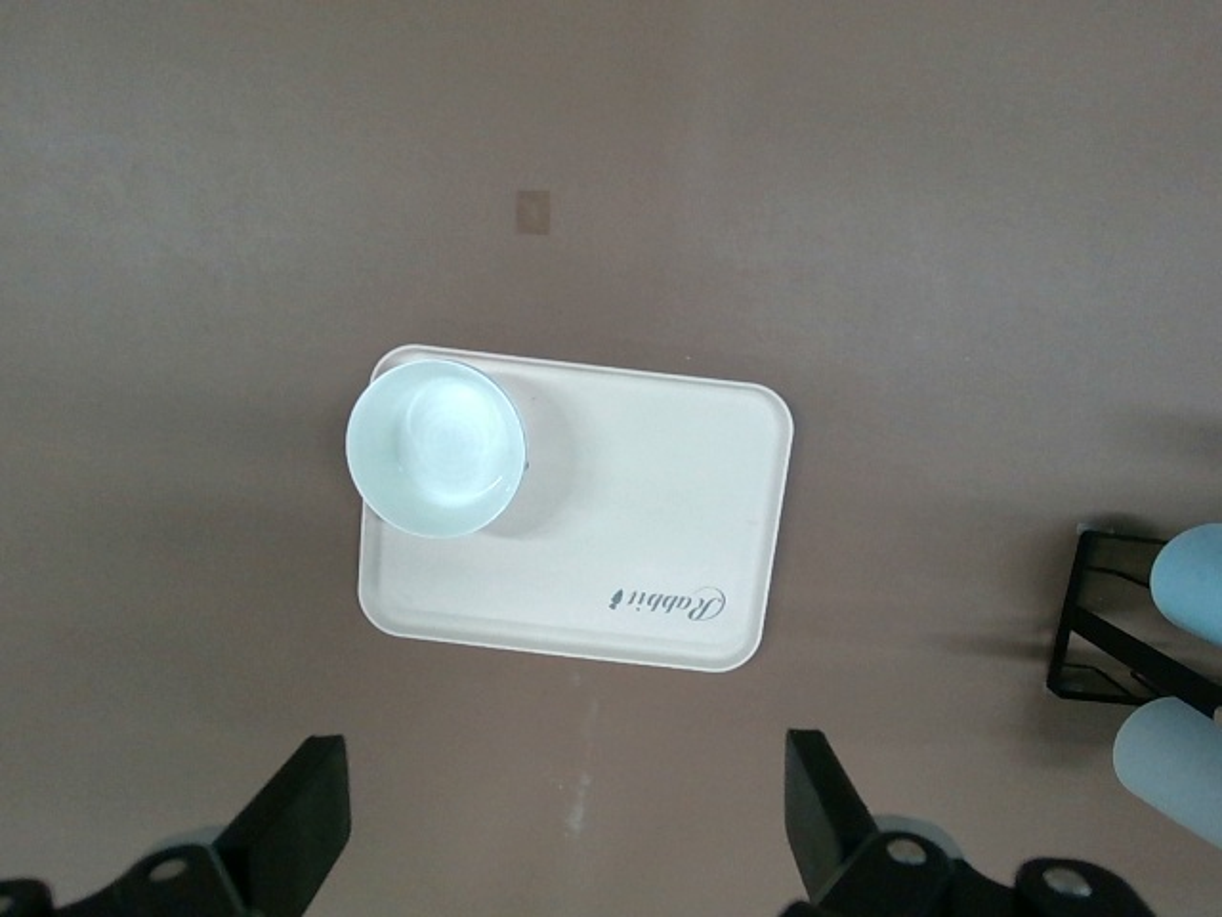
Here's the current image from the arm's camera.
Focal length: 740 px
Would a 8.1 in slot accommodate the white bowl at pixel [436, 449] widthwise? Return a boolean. True
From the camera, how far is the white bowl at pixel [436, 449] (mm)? 523
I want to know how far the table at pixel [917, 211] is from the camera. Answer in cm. 51.2
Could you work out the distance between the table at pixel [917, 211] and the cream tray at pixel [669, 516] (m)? 0.277
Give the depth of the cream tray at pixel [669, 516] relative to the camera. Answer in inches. 21.6
